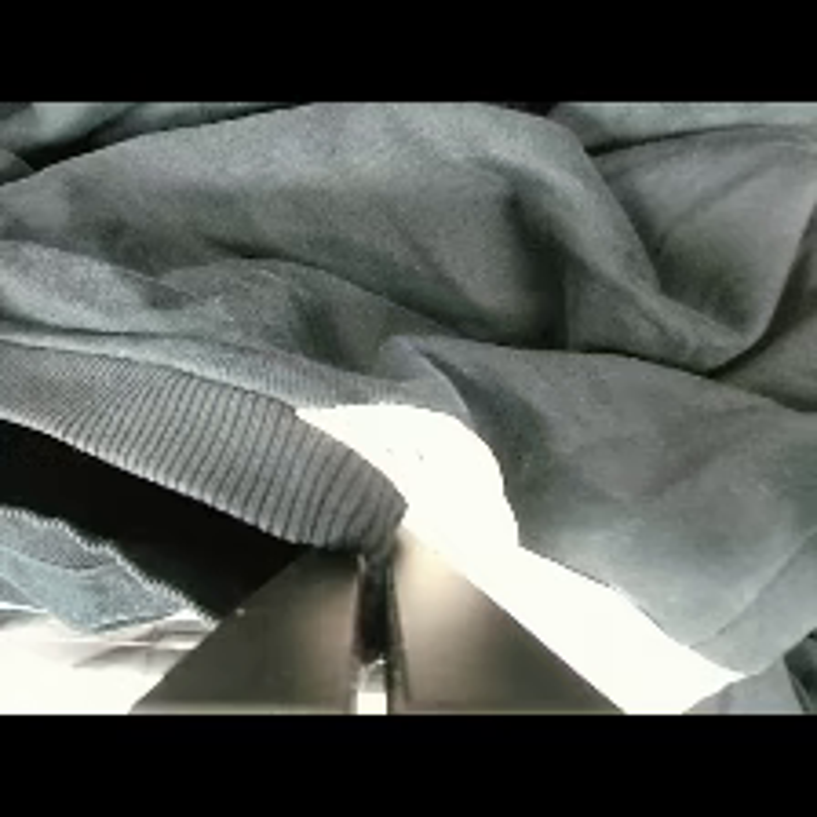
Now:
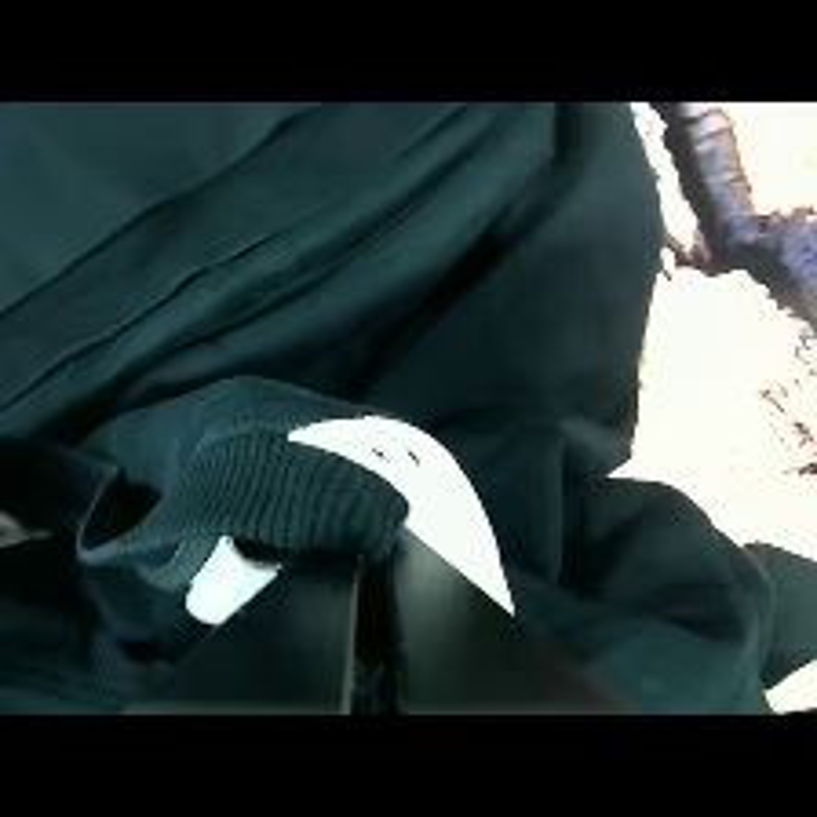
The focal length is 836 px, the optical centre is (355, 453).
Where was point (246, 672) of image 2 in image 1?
on the gripper
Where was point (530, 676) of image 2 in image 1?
on the gripper
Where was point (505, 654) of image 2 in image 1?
on the gripper
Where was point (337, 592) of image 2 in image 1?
on the gripper
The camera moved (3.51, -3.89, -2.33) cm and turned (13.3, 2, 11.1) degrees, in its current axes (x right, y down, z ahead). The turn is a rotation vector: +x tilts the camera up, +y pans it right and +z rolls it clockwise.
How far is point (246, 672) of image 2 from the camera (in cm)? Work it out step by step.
Match in image 1: it moves with the camera, so can't triangulate
Depth ≈ 10.1 cm
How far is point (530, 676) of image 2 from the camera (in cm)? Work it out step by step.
Match in image 1: it moves with the camera, so can't triangulate
Depth ≈ 10.2 cm
